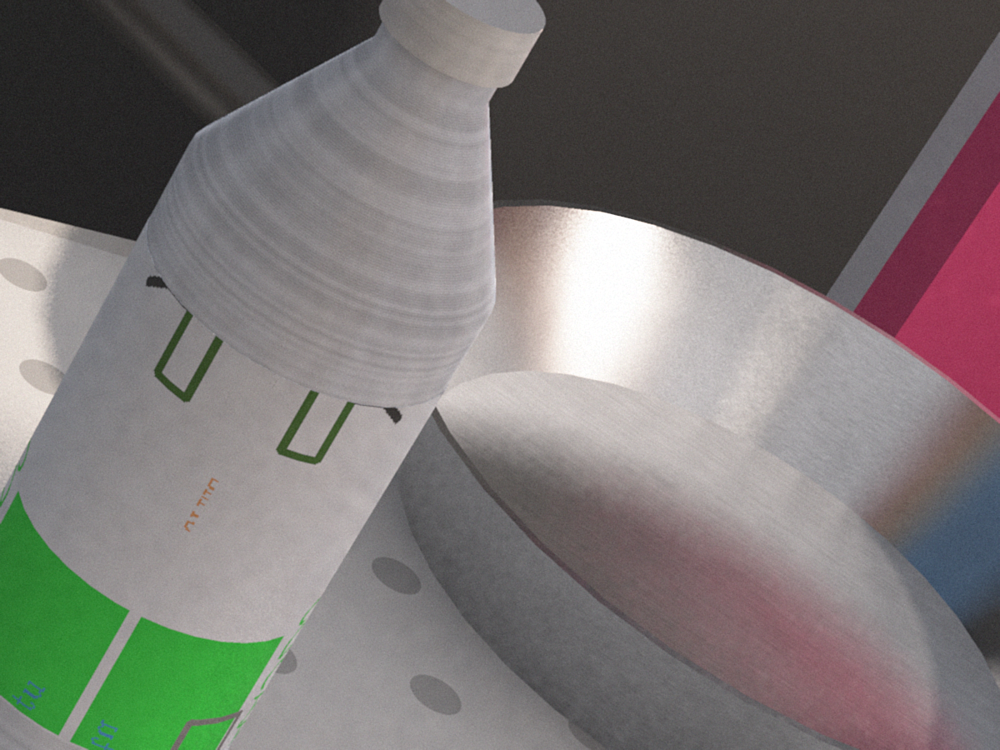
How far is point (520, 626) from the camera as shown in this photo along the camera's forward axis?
83.5 cm

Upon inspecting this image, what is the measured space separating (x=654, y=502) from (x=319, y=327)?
0.299 metres

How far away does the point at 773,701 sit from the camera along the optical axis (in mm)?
892

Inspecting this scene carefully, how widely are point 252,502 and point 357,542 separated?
0.180 meters

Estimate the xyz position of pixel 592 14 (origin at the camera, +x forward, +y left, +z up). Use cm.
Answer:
(130.4, -3.5, 13.8)

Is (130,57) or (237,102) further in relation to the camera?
(130,57)

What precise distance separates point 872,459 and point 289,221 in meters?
0.381

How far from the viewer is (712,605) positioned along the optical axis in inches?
36.09

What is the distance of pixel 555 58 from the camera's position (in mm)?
1312

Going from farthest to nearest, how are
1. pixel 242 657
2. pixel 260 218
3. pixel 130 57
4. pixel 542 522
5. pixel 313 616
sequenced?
pixel 130 57
pixel 542 522
pixel 313 616
pixel 242 657
pixel 260 218

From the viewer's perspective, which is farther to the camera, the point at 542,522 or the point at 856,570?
the point at 856,570

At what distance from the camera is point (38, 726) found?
0.712 metres

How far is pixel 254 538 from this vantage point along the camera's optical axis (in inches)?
27.09

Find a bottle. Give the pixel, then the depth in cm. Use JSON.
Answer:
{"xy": [252, 387], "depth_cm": 67.0}

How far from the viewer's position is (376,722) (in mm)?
801

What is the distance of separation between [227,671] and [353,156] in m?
0.119

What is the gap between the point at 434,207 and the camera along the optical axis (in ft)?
2.183

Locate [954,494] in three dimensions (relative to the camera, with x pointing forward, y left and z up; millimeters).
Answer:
(998, -133, -35)
